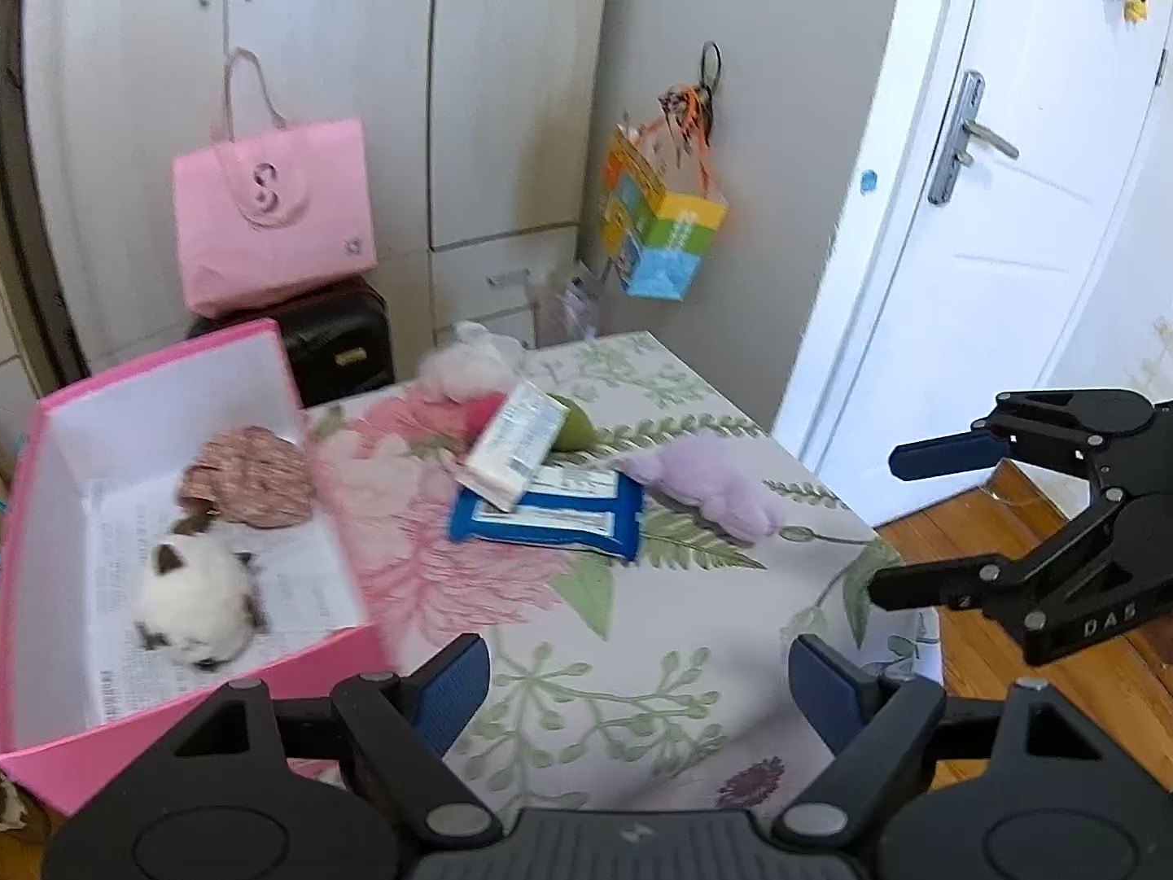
Actual length of the purple plush toy near (696, 472), please. Use centimetres.
Answer:
approximately 10 centimeters
Using depth, how far is the purple plush toy near (696, 472) from the dark suitcase near (334, 328) in centimetres?
Answer:
approximately 68 centimeters
Which one is farther, camera-wise: the round white plush toy near (199, 615) or the dark suitcase?
Answer:
the dark suitcase
